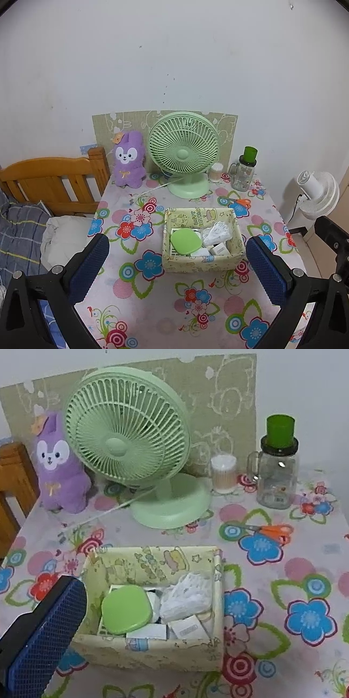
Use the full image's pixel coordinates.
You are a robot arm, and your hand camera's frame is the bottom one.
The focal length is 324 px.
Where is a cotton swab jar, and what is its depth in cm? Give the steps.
Pixel: (224, 472)
Opposite edges: (222, 453), (224, 493)
Apparent span = √((224 − 222)² + (493 − 453)²) = 40 px
Actual span ≈ 8.7 cm
Depth = focal length × actual span ÷ apparent span = 324 × 8.7 ÷ 40 = 70.5 cm
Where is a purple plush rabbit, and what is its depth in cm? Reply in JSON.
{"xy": [61, 464], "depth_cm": 62.6}
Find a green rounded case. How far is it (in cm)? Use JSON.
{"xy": [127, 610], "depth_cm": 42.4}
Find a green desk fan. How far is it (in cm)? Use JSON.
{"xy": [130, 438], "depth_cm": 45.8}
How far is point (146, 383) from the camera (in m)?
0.42
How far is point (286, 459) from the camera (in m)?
0.58
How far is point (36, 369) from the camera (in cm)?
58.8
